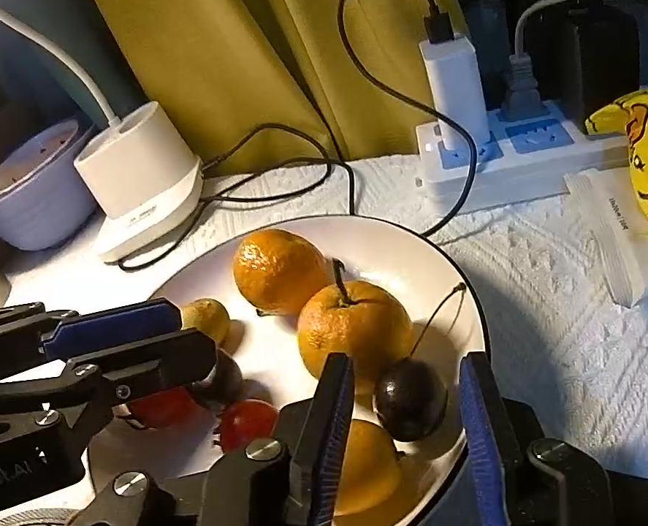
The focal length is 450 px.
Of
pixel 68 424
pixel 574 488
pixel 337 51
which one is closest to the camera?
pixel 574 488

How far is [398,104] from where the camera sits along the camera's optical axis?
0.280 meters

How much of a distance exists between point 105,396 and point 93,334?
4.7 centimetres

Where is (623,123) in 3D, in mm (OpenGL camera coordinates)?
(140, 67, -172)

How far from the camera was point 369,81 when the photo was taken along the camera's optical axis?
0.901ft

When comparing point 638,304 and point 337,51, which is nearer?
point 638,304

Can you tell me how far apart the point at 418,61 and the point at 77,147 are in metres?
0.287

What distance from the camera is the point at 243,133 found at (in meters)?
0.349

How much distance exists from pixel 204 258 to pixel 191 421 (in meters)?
0.087

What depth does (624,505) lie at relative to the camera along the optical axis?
0.058 m

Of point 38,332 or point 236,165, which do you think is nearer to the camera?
point 38,332

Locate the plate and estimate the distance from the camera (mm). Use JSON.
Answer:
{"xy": [398, 245], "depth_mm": 199}

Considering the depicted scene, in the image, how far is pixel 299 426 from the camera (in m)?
0.093

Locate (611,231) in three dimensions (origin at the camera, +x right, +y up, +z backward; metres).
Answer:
(0.126, 0.013, -0.170)

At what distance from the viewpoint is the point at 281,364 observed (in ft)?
0.653

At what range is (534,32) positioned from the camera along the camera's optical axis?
20.6 cm

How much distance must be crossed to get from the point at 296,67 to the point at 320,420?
261mm

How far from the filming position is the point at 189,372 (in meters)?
0.152
